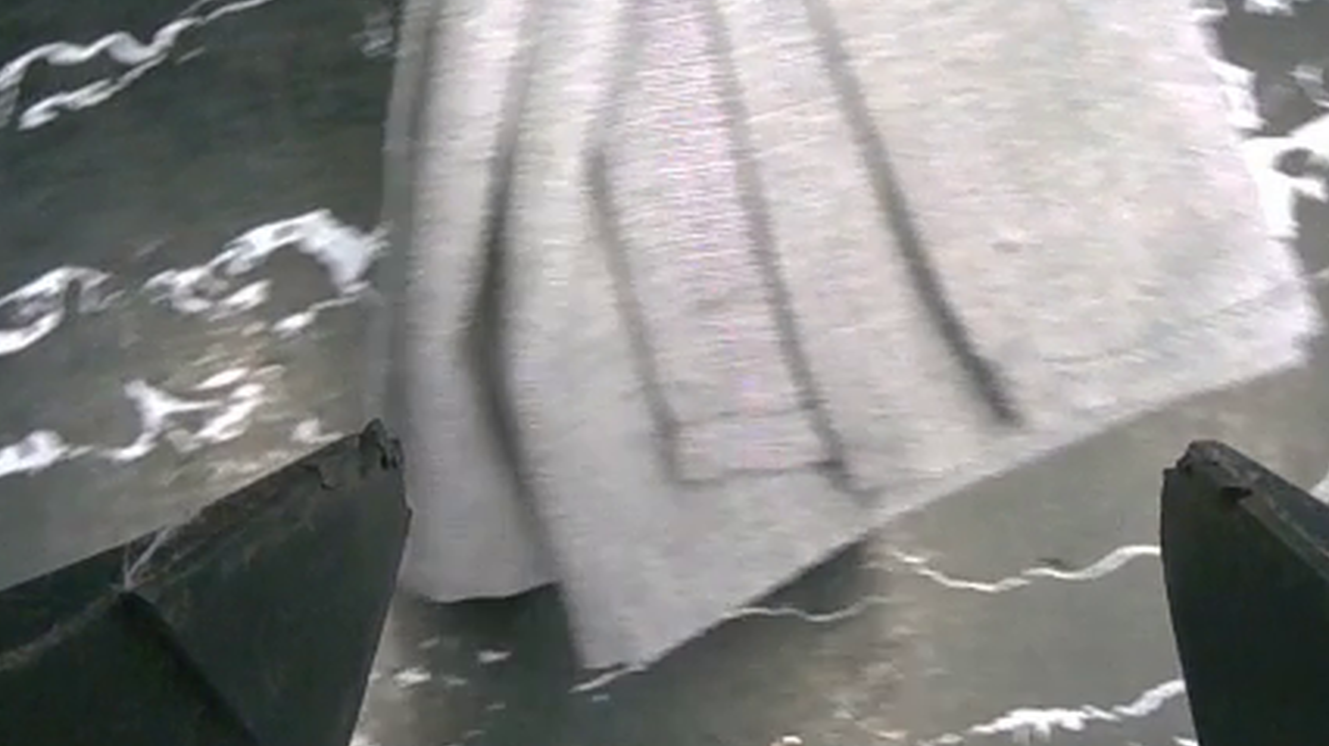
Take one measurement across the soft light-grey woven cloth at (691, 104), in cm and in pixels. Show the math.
True span ≈ 14.4 cm
Endpoints: (394, 104), (1221, 104)
Span in the image = 1221 - 394 = 827 px
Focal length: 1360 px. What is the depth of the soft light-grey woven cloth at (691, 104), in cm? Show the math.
Depth = focal length × true span / span in the image = 1360 × 14.4 / 827 = 23.7 cm
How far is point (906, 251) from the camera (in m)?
0.237
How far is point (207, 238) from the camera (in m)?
0.222
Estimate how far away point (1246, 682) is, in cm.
11.8
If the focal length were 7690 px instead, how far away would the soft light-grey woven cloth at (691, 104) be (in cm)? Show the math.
Depth = focal length × true span / span in the image = 7690 × 14.4 / 827 = 133.9 cm
